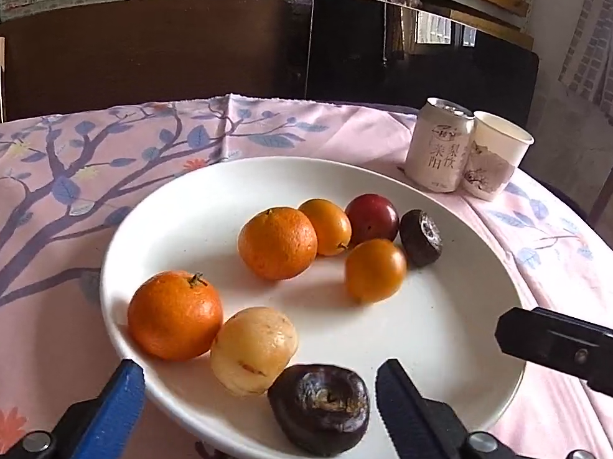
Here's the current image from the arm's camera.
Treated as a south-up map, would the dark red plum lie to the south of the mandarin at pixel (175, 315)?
Yes.

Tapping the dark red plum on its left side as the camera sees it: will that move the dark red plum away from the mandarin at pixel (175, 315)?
Yes.

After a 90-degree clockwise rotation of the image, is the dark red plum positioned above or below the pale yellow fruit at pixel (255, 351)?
Below.

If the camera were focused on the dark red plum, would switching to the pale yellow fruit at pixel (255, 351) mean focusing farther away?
No.

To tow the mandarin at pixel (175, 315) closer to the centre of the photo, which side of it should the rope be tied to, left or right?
Right.

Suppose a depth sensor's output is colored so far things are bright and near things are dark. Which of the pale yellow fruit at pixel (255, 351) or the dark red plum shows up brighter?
The dark red plum.

